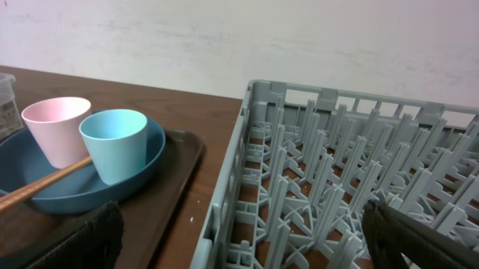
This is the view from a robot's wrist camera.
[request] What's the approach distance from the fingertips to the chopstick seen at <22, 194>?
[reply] 11.0 cm more.
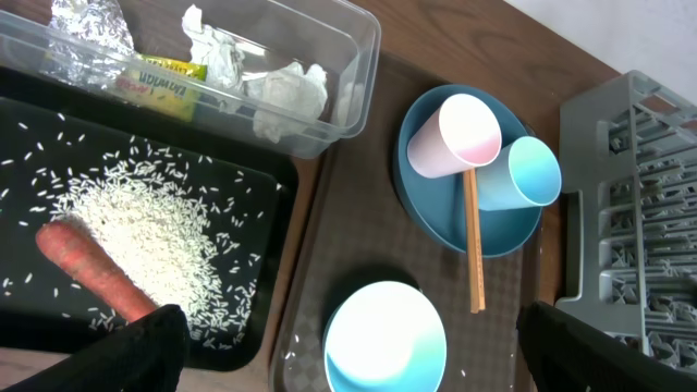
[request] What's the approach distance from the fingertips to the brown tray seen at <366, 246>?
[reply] 24.5 cm more.
